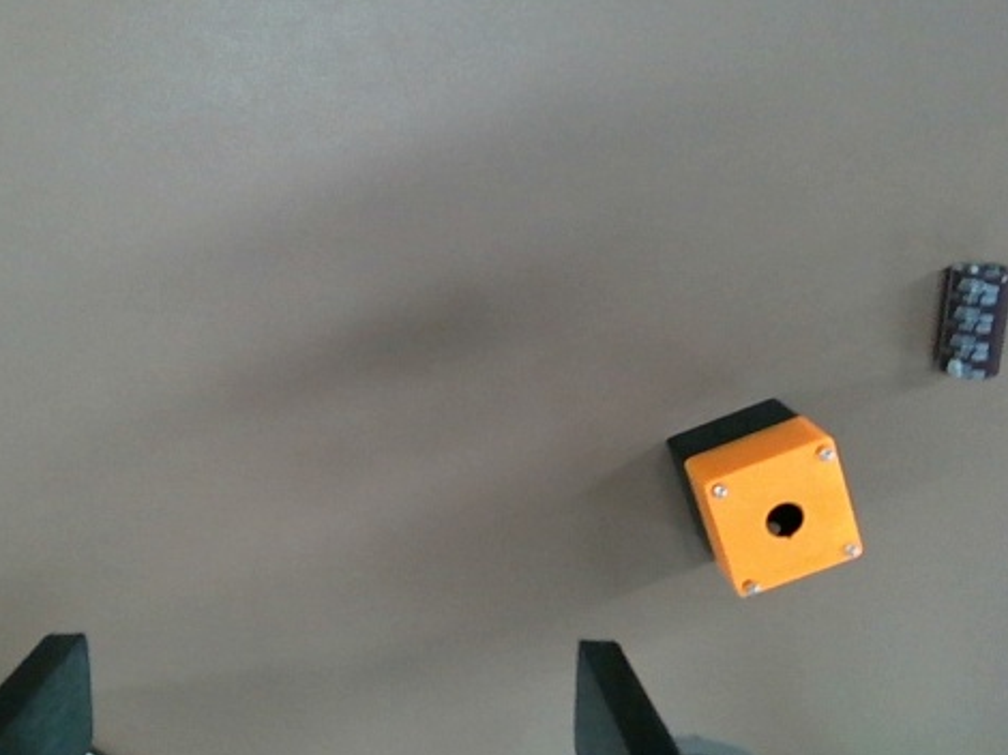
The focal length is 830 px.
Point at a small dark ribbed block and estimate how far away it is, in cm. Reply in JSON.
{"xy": [972, 322], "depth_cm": 46.2}
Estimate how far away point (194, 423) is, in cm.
49.3
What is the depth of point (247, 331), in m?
0.477
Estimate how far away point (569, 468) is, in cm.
50.9
